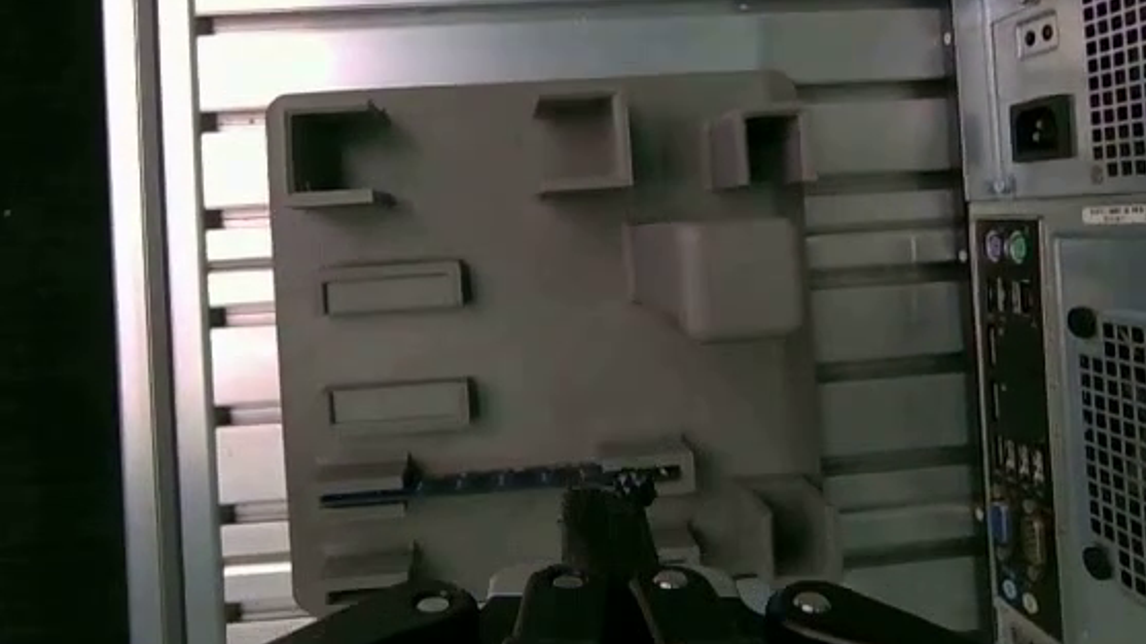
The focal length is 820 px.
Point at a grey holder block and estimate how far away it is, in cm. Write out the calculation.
Position in the image: (723, 276)
Endpoints: (711, 223), (717, 340)
Size in pixels = √((717 - 711)² + (340 - 223)²) = 117 px
Physical size ≈ 2.8 cm
Distance = focal length · physical size / size in pixels = 820 · 2.8 / 117 = 19.6 cm
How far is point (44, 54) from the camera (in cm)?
110.5
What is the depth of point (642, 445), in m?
0.326
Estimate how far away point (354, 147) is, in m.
0.327
